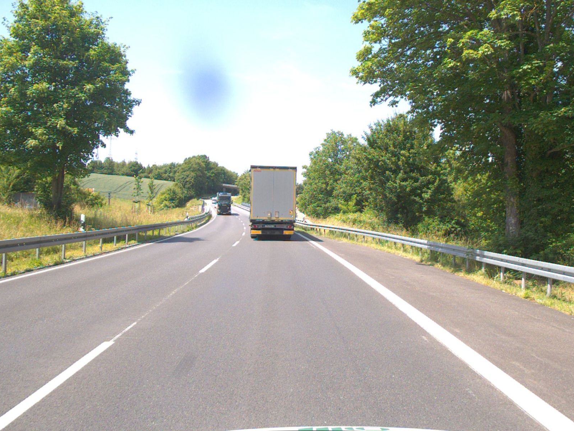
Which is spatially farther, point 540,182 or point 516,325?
point 540,182

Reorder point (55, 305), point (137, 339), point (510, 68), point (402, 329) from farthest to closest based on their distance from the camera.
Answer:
point (510, 68) > point (55, 305) > point (402, 329) > point (137, 339)

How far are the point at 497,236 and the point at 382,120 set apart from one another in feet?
78.5

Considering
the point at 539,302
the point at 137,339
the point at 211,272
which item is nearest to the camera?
the point at 137,339

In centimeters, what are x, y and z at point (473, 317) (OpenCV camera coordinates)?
(277, 144, 852)

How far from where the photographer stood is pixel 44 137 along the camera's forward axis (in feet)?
91.3

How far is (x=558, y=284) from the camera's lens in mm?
15107

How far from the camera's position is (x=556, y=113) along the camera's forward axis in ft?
48.1

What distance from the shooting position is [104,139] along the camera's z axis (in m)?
33.1

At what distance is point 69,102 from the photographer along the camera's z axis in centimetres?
2680

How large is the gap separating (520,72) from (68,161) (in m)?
22.5

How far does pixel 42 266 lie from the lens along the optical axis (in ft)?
48.7

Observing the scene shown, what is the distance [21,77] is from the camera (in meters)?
25.9

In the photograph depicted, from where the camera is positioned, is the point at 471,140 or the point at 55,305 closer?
the point at 55,305

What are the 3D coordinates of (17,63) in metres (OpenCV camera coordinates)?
(-12.92, -6.98, 28.42)

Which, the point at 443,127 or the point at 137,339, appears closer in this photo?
the point at 137,339

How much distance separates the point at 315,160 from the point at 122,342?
7184 cm

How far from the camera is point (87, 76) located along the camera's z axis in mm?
30590

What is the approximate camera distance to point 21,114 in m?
26.0

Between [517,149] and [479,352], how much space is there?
1297 cm

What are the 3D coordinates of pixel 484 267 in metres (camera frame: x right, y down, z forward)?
(5.78, 1.46, 16.76)

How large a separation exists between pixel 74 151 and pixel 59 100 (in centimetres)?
307

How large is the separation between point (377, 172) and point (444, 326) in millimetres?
31184
